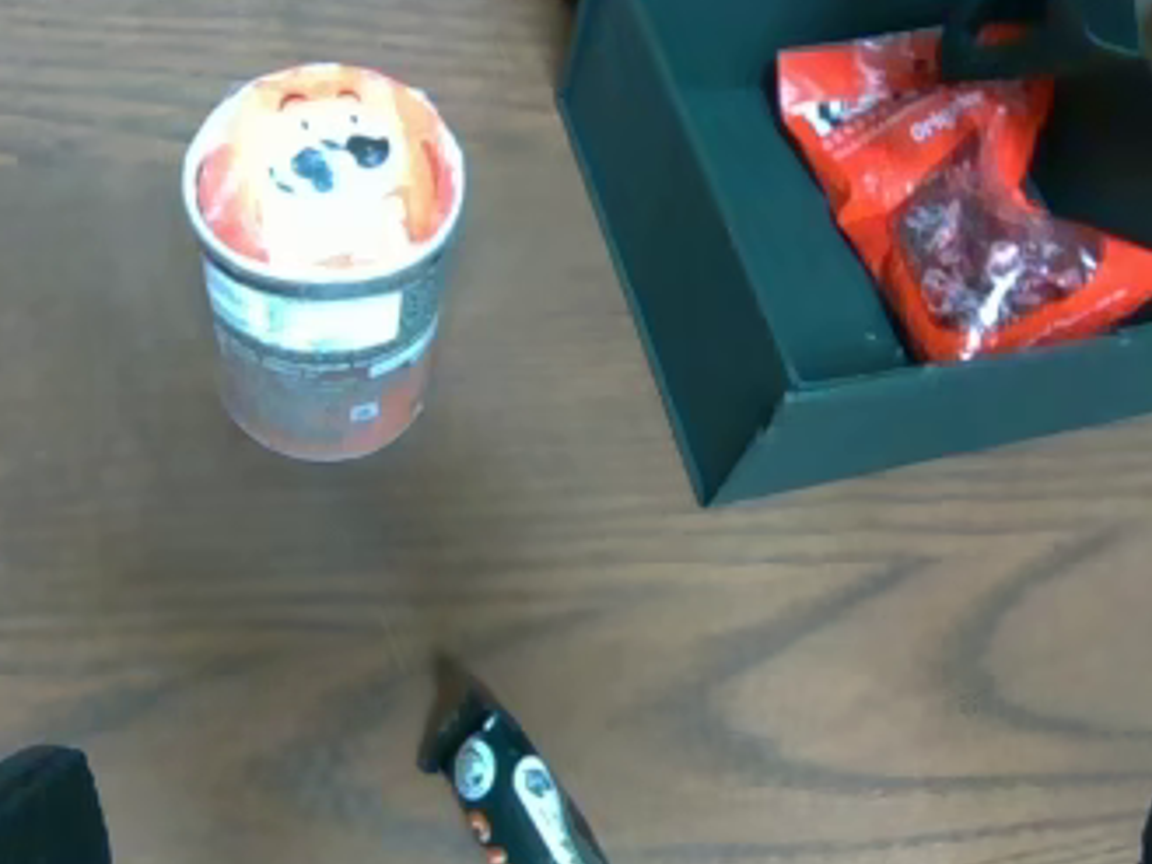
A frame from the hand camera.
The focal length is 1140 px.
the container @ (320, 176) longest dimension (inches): 4.6
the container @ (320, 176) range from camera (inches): 11.5
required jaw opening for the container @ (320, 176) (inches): 2.3
